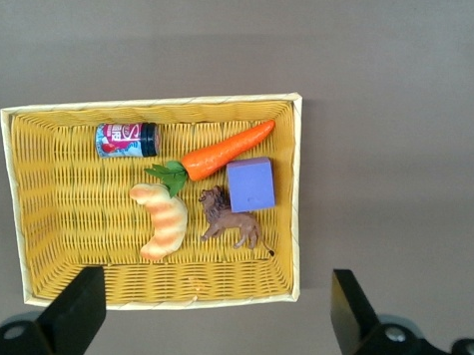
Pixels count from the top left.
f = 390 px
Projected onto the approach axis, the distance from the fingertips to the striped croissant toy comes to 37.4 cm.
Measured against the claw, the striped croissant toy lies left.
